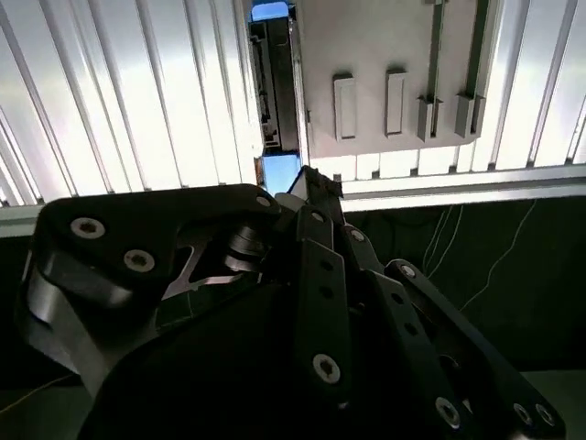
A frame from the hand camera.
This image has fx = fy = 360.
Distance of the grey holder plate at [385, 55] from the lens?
30.9 centimeters.
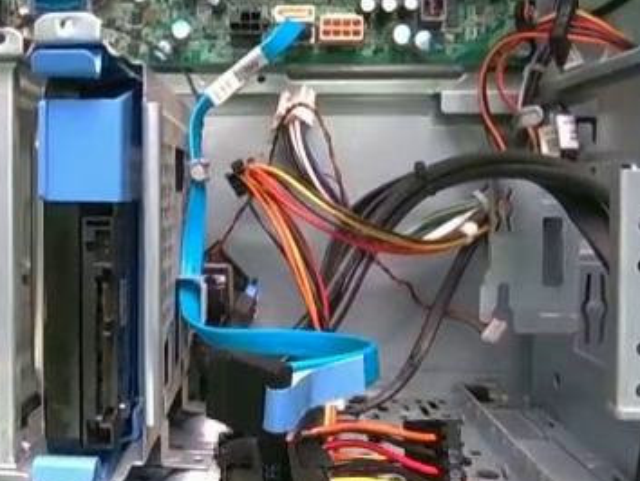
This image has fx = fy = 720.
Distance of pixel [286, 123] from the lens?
31.7 centimeters.
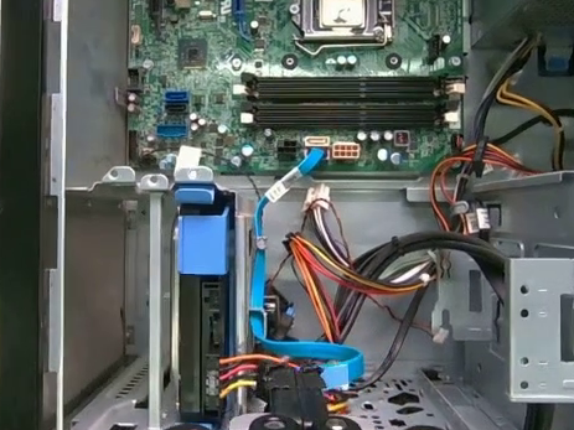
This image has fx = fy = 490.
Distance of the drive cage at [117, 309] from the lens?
35.0 centimeters.
